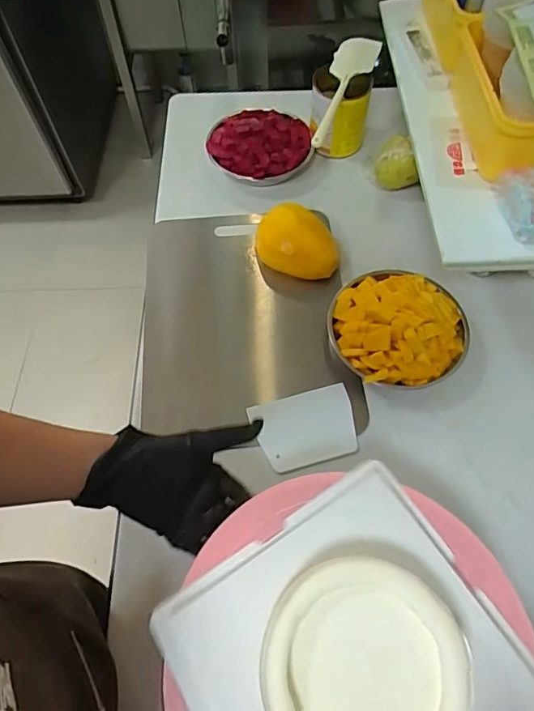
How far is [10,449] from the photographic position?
1.366 ft

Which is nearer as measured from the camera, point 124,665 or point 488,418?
point 124,665

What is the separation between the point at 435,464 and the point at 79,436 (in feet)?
1.38

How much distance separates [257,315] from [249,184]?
0.25 meters

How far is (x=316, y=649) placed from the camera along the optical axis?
1.125 feet

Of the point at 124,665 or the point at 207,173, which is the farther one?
the point at 207,173

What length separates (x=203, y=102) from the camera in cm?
93.0

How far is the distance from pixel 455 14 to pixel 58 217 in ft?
5.99

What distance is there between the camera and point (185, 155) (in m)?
0.82

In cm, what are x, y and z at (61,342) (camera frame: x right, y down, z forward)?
(-76.2, -5.0, 179.1)

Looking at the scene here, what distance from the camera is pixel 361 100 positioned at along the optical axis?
30.90 inches

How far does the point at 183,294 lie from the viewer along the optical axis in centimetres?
79.1

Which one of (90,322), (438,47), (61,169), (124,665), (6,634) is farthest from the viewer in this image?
(61,169)

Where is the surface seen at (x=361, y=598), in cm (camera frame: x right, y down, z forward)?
(6.9, 17.5, 35.5)

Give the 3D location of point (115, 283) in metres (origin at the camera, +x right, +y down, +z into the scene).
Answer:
(-0.554, -0.266, 1.765)

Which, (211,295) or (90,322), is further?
(90,322)

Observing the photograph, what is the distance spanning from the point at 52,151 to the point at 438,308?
6.229ft

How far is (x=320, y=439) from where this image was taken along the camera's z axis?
2.018ft

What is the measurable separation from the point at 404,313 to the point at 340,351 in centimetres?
9.5

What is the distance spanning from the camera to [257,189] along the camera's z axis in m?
0.82

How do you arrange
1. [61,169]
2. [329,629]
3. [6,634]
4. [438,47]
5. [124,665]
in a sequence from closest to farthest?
1. [6,634]
2. [329,629]
3. [124,665]
4. [438,47]
5. [61,169]

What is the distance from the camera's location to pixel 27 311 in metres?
1.82

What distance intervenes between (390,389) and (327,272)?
204 mm
